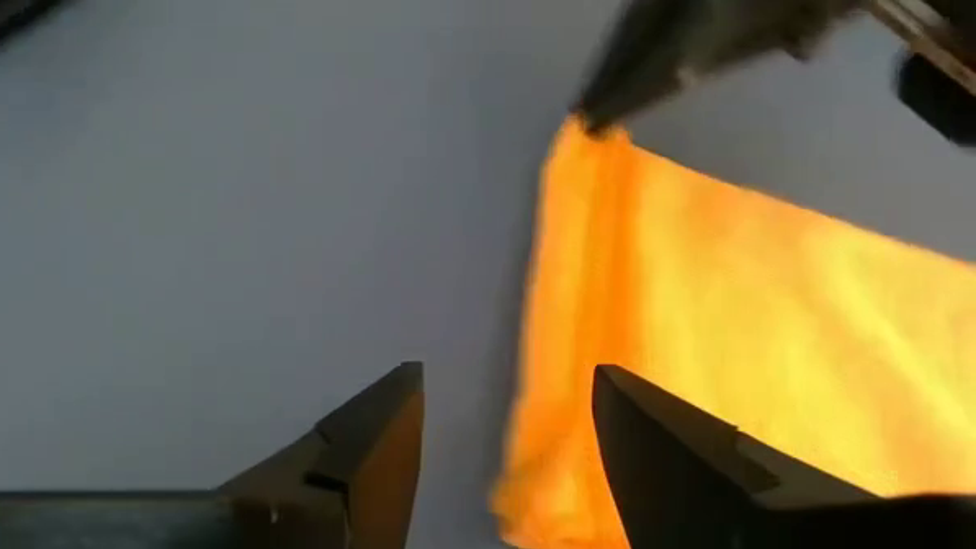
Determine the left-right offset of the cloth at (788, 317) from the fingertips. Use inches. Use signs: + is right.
+4.7
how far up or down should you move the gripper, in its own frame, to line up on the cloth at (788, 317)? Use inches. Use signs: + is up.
-0.9
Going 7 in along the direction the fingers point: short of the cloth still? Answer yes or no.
no
